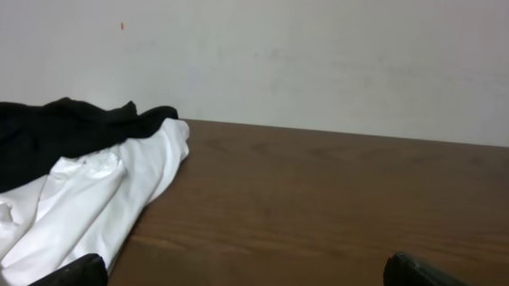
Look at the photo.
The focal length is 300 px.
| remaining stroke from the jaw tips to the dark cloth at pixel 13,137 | 27.6 cm |
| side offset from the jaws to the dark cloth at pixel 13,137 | left: 29.7 cm |
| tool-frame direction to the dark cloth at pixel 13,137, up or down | down |
